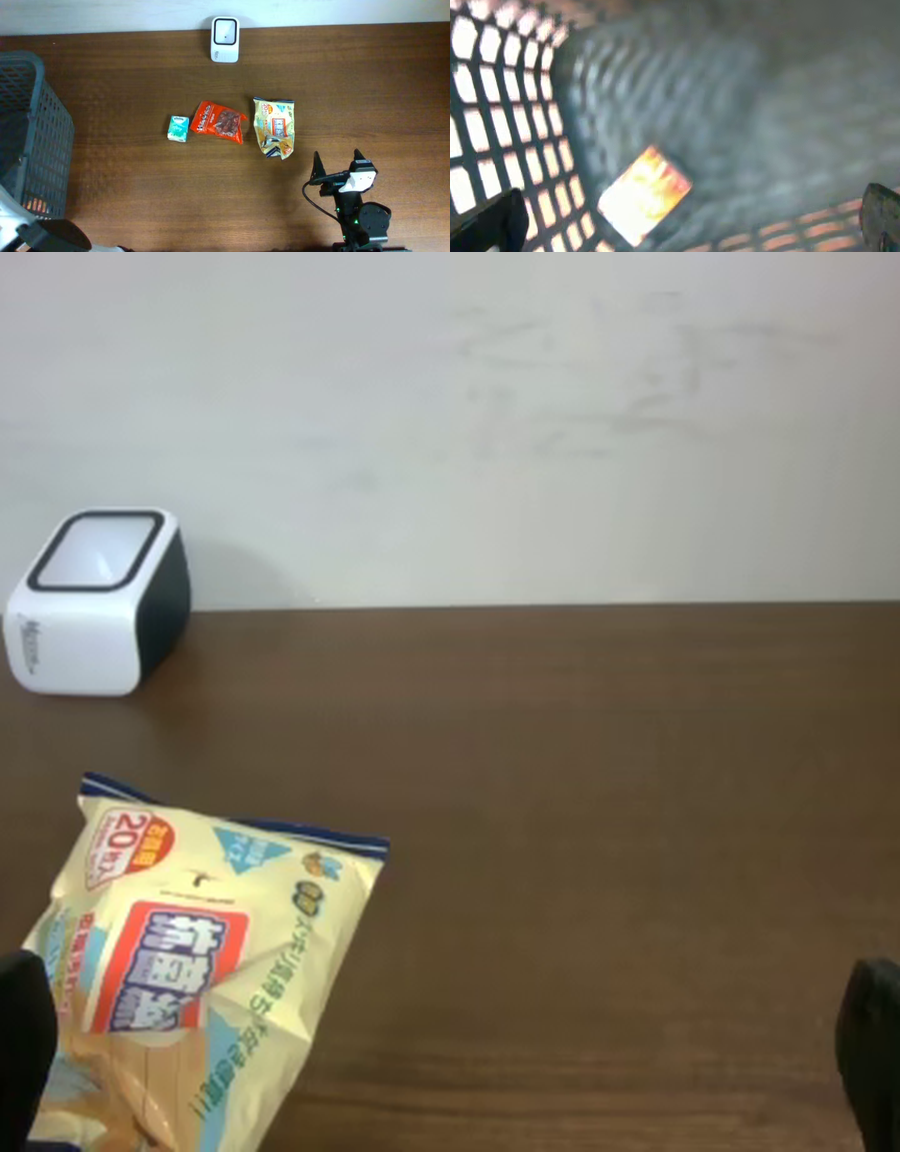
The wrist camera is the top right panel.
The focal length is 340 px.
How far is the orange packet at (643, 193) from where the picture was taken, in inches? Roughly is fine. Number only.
12
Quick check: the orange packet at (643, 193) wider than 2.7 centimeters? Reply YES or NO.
YES
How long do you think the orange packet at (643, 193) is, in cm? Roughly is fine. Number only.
8
